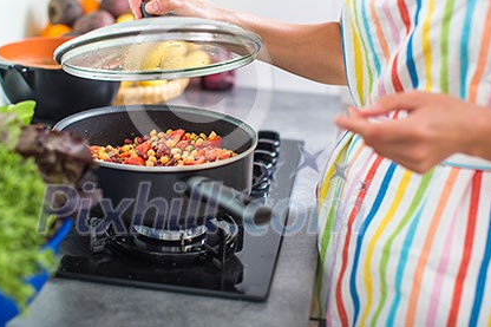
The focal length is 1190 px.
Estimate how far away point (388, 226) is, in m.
1.481
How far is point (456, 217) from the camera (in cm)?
145.0
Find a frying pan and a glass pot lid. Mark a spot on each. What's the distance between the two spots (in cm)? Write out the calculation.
Frying pan: at (171, 183), depth: about 143.1 cm
Glass pot lid: at (158, 50), depth: about 152.3 cm
Offset in the image plane: about 16.7 cm
Depth offset = 152.3 - 143.1 = 9.2 cm
Distance = sqrt(offset in the image plane^2 + depth offset^2) = sqrt(16.7^2 + 9.2^2) = 19.1 cm
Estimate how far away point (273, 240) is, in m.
1.601
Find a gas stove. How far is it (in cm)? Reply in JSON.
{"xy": [197, 247], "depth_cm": 154.4}
